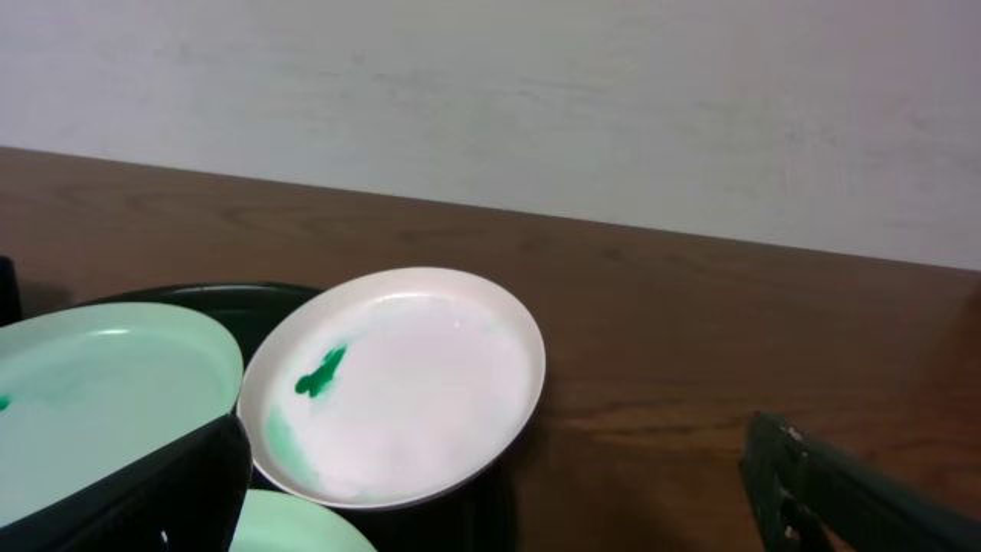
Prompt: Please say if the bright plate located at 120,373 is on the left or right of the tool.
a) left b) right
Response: a) left

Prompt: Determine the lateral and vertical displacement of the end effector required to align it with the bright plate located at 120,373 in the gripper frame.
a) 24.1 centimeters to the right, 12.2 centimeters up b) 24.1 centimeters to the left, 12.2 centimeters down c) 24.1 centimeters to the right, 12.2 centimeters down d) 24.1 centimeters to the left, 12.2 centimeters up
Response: b) 24.1 centimeters to the left, 12.2 centimeters down

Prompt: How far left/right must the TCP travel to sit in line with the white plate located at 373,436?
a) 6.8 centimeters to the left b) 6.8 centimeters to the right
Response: a) 6.8 centimeters to the left

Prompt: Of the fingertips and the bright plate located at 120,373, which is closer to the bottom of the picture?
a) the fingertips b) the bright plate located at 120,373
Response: a) the fingertips

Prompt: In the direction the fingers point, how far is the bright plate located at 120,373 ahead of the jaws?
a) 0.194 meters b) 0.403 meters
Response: a) 0.194 meters

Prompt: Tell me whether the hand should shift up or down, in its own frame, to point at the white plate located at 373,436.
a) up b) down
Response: b) down

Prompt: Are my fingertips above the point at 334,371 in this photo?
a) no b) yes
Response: a) no

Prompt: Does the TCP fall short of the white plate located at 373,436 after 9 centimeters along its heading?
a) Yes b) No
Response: a) Yes

